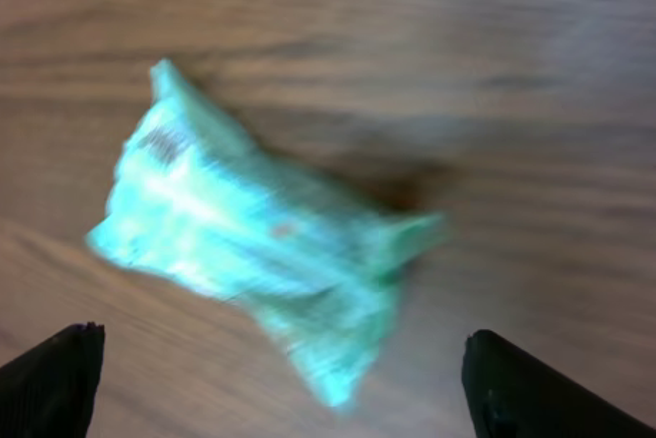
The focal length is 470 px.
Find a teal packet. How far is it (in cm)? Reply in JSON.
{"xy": [190, 235], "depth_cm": 18.7}
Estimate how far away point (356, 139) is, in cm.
16.9
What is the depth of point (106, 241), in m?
0.225
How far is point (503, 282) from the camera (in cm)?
15.9
